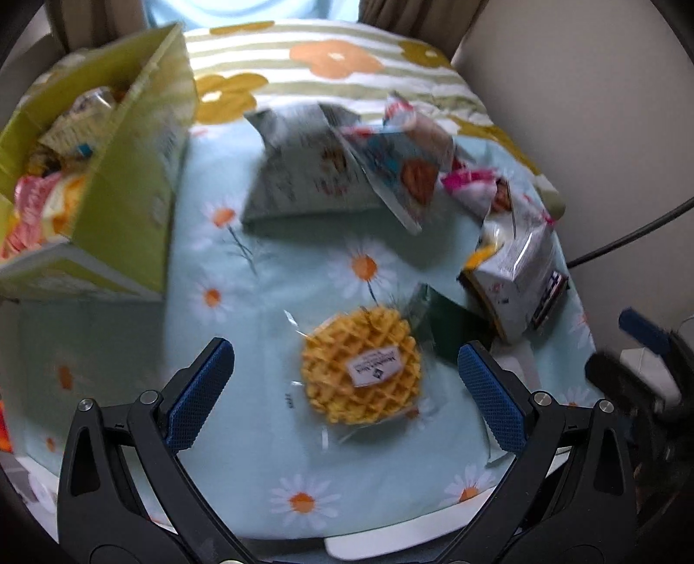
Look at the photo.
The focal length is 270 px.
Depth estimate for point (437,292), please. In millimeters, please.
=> 215
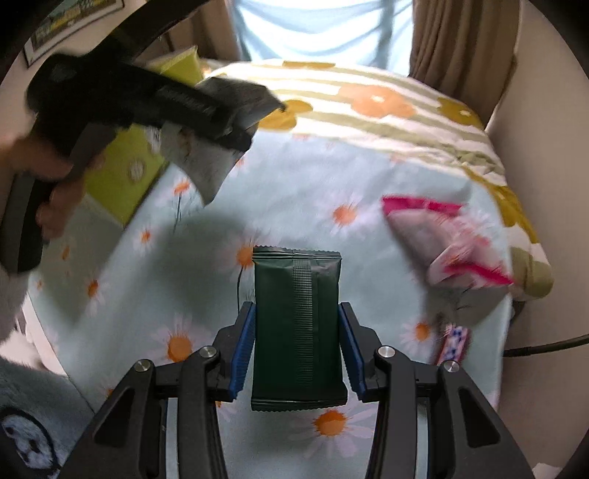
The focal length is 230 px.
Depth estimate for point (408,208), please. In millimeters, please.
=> 194
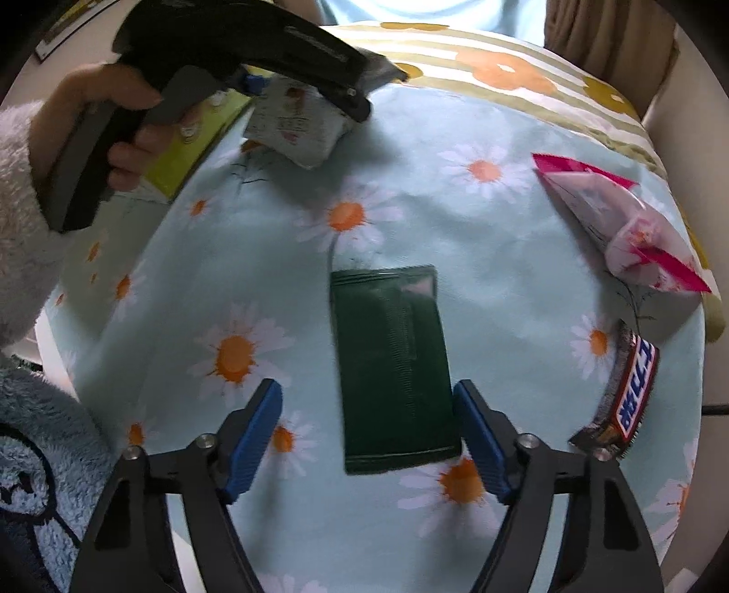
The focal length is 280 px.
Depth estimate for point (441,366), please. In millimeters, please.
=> 117
